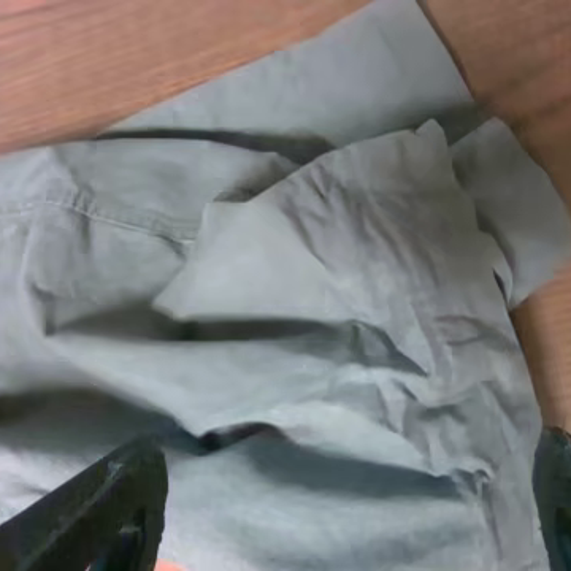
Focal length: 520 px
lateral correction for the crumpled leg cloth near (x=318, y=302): left
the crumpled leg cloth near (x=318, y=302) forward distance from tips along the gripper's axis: 16cm
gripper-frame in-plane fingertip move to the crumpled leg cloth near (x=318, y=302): 2cm to the left / 5cm down
